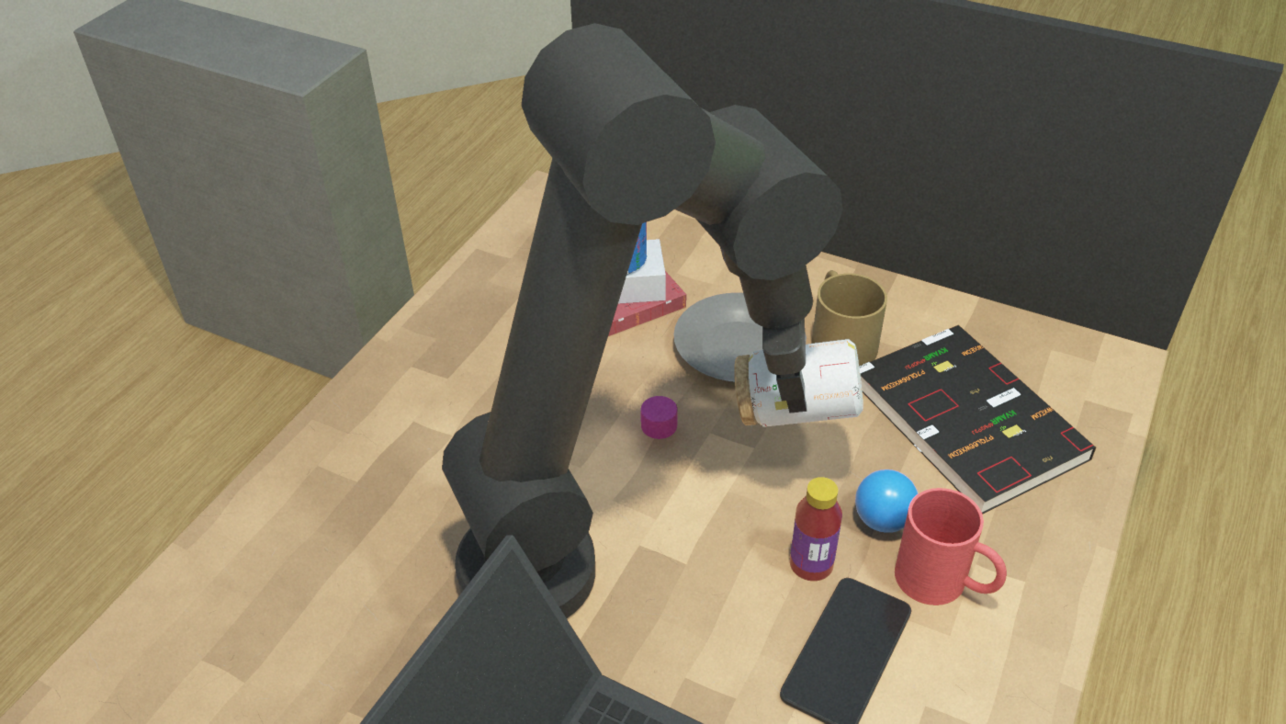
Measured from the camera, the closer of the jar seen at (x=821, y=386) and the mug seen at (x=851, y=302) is the jar.
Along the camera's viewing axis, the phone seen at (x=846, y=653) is 112.4 centimetres out.
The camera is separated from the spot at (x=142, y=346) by 285.0 centimetres.
